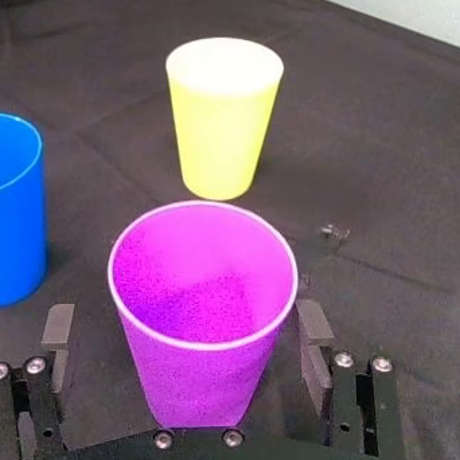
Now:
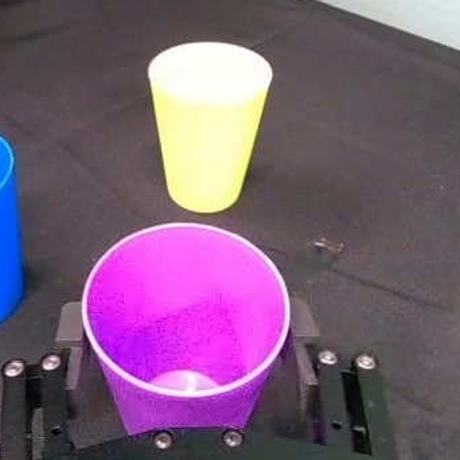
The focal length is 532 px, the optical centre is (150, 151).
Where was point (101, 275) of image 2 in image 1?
[126, 245]
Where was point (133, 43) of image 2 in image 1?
[149, 40]
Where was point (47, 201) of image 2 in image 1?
[68, 187]
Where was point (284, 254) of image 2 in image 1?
[293, 239]
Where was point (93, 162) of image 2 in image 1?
[111, 152]
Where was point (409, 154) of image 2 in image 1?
[415, 147]
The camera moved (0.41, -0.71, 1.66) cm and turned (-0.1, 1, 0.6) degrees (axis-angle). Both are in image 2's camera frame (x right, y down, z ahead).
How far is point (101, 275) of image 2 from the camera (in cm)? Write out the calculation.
In image 1: (126, 245)
Lens distortion: small
With the camera's turn undone = (126, 245) rotated by (0.1, -1, -0.6) degrees = (118, 244)
Parallax in y = 244 - 275 = -31 px
Pixels from centre = 244 - 151 = 93 px
Depth = (focal length * move down - pixels from centre * move ahead) / parallax = (532 * (-0.71) - 93 * 1.66) / (-31) = (-377.72 - 154.38) / (-31) = -532.1 / (-31) = 17.2 cm
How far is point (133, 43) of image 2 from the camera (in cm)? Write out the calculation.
In image 1: (149, 40)
Lens distortion: small
With the camera's turn undone = (149, 40) rotated by (0.1, -1, -0.6) degrees = (139, 39)
Parallax in x = 139 - 133 = 6 px, too small to triangulate
Estimated depth ~ 48.3 cm
